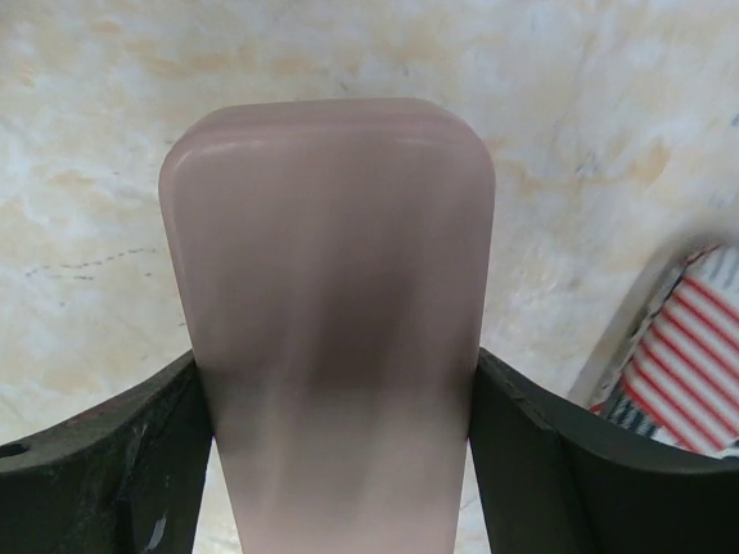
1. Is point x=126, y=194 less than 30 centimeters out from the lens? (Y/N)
Y.
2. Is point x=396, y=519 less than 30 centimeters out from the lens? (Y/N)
Y.
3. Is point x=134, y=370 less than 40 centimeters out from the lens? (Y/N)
Y.
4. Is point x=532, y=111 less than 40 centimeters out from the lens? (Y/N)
Y.
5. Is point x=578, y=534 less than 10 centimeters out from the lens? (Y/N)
Y.
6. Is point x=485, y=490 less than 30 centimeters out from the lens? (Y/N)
Y.
